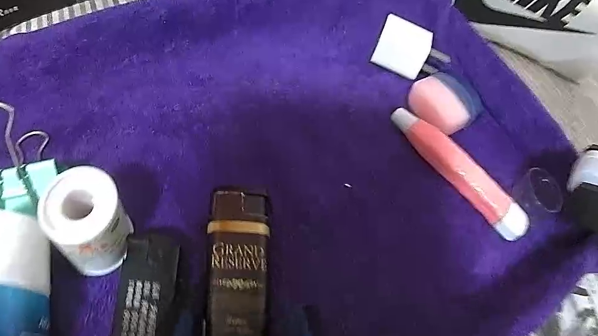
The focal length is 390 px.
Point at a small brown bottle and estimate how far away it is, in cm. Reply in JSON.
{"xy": [237, 283], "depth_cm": 13.1}
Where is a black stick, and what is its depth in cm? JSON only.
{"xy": [145, 296], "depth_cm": 12.6}
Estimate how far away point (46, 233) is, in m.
0.113
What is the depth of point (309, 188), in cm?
16.3
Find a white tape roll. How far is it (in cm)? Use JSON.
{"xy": [86, 218], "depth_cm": 11.7}
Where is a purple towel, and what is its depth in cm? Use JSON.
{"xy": [224, 96], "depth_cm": 18.2}
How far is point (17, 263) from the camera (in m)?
0.107
